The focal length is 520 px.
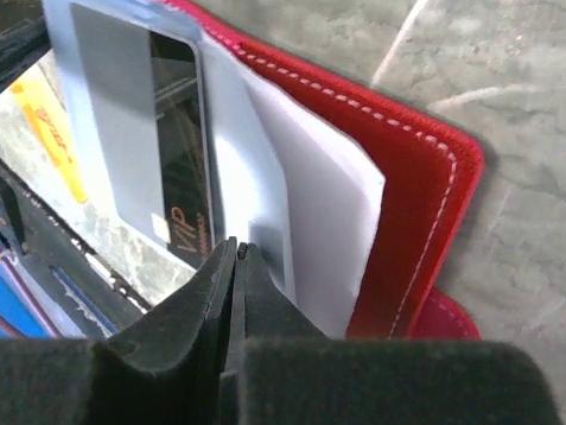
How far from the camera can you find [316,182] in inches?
4.79

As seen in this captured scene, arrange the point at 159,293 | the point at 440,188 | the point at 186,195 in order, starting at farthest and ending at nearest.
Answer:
the point at 159,293 → the point at 186,195 → the point at 440,188

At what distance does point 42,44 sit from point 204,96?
0.248 ft

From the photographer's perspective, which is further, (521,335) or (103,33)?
(103,33)

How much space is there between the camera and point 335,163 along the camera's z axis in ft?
0.373

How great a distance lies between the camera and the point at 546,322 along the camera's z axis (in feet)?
0.339

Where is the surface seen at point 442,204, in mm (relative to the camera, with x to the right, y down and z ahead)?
(31, -2, 103)

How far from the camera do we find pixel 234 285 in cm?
10.7

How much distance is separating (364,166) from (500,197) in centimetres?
2.7

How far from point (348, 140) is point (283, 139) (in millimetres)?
20

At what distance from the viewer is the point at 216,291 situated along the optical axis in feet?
0.333

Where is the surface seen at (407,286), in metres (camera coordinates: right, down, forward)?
(0.028, 0.017, 0.120)

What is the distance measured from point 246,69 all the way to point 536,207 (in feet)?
0.222

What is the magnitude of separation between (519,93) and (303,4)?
0.047 m

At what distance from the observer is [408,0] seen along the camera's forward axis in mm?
89

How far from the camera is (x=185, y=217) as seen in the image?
16.9 centimetres

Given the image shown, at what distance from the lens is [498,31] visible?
82 millimetres

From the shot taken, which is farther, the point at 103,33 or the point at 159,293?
the point at 159,293

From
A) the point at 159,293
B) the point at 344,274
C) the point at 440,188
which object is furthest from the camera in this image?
the point at 159,293

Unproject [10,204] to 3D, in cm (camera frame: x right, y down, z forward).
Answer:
(-20.0, -0.6, 36.6)

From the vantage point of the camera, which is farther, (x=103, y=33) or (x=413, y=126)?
(x=103, y=33)

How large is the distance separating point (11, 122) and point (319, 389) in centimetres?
31.3

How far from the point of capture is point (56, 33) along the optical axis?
6.38 inches
